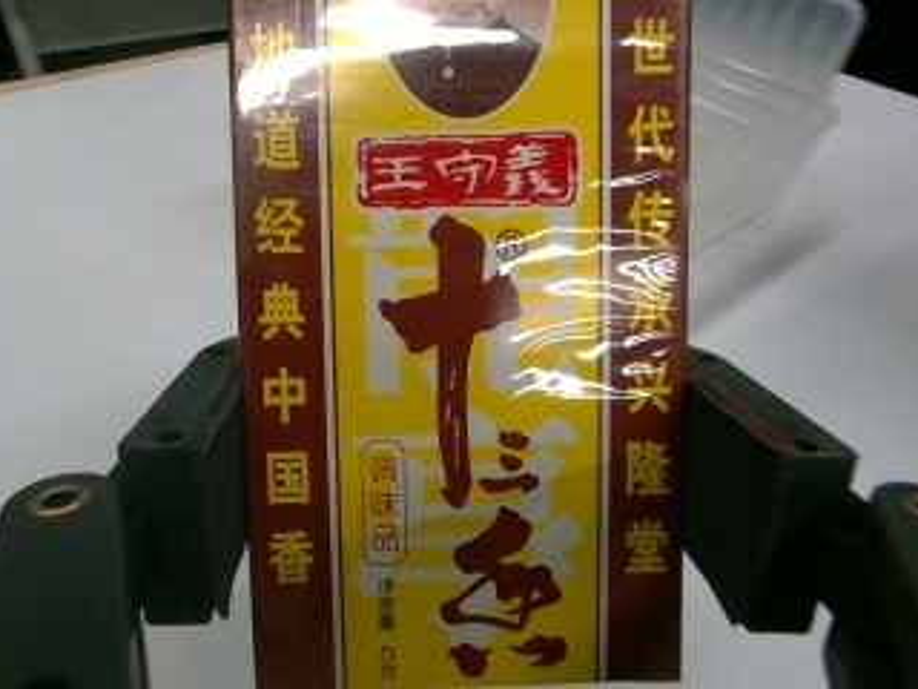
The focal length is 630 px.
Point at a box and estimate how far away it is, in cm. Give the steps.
Position in the image: (463, 127)
Edges: (242, 344), (684, 344)
Apparent span = 684 - 242 = 442 px
True span: about 5.5 cm
Depth = focal length * true span / apparent span = 630 * 5.5 / 442 = 7.8 cm
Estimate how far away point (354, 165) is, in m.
0.074
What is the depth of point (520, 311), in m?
0.076
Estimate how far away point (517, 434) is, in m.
0.077
